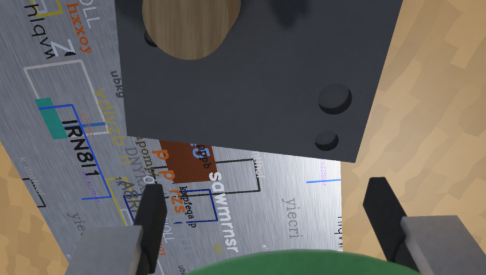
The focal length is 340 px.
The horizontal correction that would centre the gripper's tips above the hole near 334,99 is 1.5 in.
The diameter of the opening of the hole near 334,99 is 0.8 in.
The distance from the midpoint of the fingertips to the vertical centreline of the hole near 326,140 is 1.8 in.
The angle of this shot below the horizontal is 61°.
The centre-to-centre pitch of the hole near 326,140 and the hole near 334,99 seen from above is 1.1 in.
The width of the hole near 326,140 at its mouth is 0.6 in.
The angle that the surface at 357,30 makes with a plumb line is 90°.
